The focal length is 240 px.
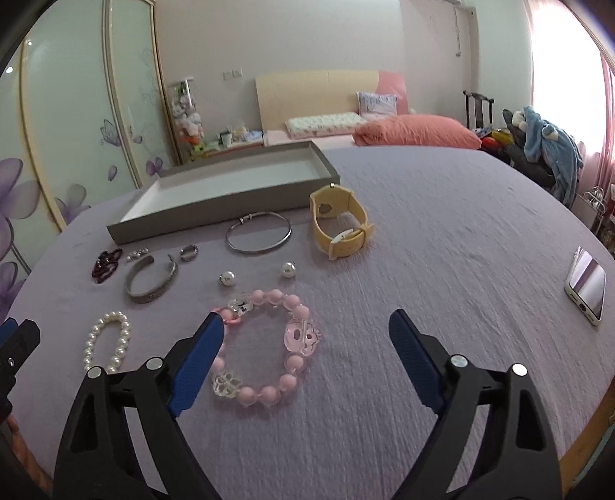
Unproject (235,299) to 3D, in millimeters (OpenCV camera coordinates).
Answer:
(-55, 38, 174)

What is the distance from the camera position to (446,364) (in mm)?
65

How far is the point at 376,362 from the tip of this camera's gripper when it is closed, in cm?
5.3

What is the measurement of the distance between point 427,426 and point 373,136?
141.3 centimetres

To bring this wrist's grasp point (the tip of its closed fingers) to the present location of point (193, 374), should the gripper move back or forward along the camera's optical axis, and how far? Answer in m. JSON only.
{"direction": "back", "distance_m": 0.057}

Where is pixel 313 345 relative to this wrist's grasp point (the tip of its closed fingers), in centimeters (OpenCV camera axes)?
(0.3, 2.4, 1.4)

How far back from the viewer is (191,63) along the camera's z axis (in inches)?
58.19

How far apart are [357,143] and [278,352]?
157.7cm

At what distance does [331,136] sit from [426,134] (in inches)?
32.55

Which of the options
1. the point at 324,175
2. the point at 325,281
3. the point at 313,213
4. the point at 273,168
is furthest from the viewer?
the point at 273,168

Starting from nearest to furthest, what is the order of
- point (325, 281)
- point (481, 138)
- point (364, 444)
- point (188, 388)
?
point (188, 388), point (364, 444), point (325, 281), point (481, 138)

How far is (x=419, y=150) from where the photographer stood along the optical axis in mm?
454

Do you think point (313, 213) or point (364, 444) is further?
point (313, 213)

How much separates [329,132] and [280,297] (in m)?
1.804

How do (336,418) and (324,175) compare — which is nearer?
(336,418)

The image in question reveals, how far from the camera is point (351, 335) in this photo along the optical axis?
0.148m

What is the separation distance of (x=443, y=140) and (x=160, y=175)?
132.5cm

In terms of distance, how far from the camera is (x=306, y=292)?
0.181 metres

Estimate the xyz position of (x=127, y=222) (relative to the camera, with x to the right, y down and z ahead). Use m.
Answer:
(-0.236, -0.037, 0.245)

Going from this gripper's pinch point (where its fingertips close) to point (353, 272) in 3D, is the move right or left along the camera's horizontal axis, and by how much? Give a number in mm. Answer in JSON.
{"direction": "right", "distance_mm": 37}

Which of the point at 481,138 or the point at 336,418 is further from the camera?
the point at 481,138

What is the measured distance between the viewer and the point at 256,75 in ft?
5.603

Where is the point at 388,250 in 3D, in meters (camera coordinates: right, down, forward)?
(0.075, 0.001, 0.210)

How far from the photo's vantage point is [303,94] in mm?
1834

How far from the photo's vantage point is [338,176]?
0.859ft

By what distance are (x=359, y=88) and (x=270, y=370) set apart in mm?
2422

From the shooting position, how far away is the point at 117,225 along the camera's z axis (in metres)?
0.245
